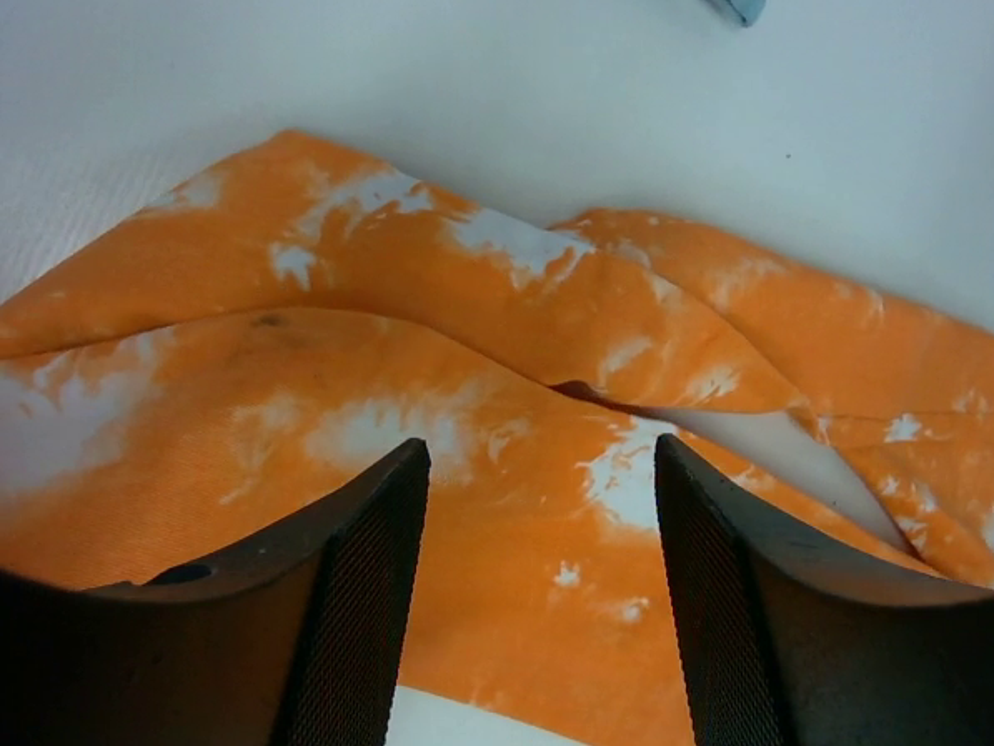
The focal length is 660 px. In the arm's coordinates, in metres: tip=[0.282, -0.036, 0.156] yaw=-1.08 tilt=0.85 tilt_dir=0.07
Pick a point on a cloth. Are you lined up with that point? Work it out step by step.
Cloth: pixel (308, 308)
Spot straight below the gripper: (418, 385)
Offset right in the picture ≈ -0.039 m
Offset up in the picture ≈ 0.030 m
Picture right, in the arm's axes = (cos(yaw), sin(yaw)) = (cos(-1.08), sin(-1.08)) = (0.471, -0.882)
Picture up, in the arm's axes = (-sin(yaw), cos(yaw)) = (0.882, 0.471)
Move = offset right × picture right + offset up × picture up = -0.039 × (0.471, -0.882) + 0.030 × (0.882, 0.471) = (0.008, 0.049) m
Target = tip + move = (0.282, -0.036) + (0.008, 0.049) = (0.290, 0.013) m
Distance to move = √(0.008² + 0.049²) = 0.050 m
Lined up (within 0.02 m)? 0.050 ≥ 0.02, so no
